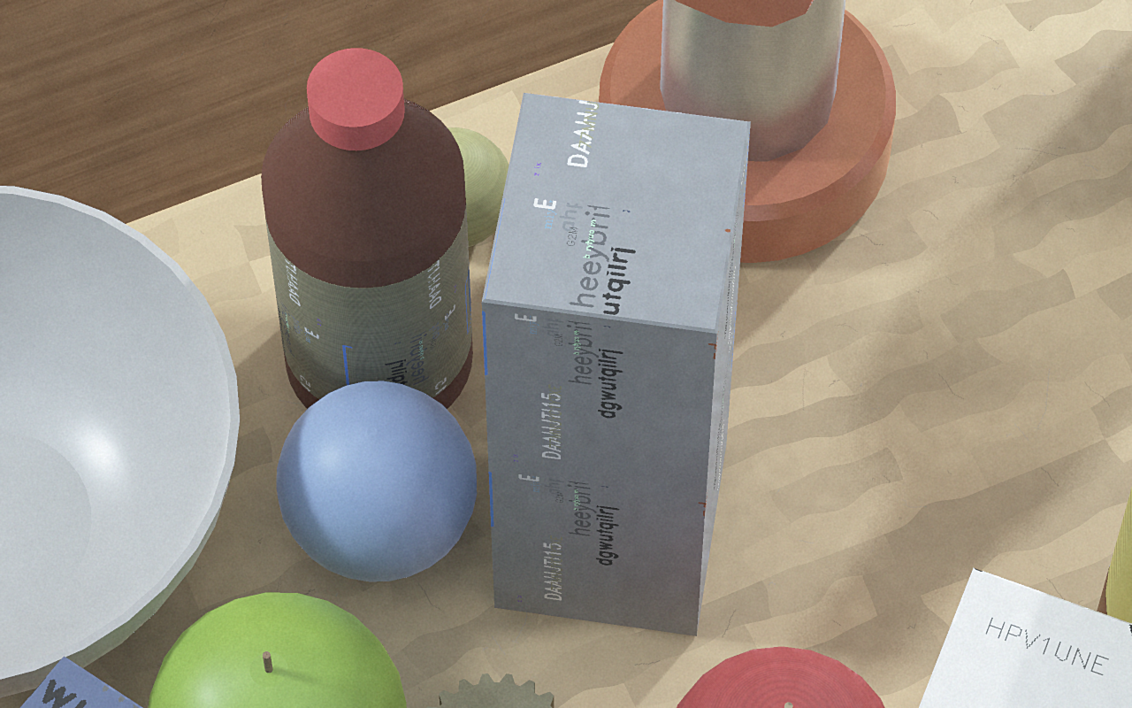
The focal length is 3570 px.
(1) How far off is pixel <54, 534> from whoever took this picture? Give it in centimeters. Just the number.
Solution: 121
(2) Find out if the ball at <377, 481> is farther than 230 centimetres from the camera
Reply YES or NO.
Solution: NO.
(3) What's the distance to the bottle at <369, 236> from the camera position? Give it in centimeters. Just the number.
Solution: 113
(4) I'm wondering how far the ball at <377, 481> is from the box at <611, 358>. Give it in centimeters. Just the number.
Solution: 14
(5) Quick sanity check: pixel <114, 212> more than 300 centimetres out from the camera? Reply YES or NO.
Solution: NO.
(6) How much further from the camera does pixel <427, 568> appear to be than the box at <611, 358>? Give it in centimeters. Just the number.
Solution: 16
